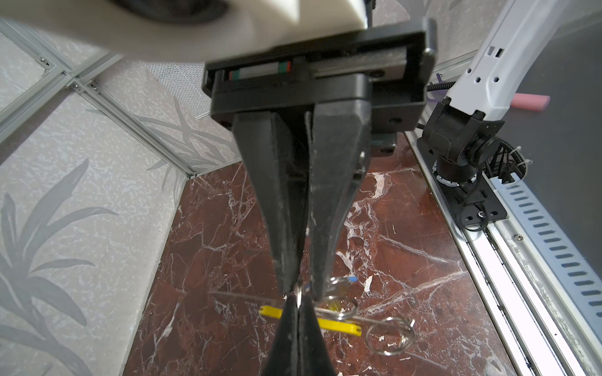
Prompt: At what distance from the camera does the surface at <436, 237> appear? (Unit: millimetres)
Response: 366 millimetres

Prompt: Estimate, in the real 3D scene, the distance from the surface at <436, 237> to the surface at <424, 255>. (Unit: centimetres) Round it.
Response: 4 centimetres

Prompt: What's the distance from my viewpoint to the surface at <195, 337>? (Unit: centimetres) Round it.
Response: 44 centimetres

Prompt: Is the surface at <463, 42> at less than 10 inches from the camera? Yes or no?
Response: no

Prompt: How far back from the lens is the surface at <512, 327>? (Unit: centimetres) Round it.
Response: 28 centimetres

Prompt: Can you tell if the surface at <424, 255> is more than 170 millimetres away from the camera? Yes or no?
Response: yes

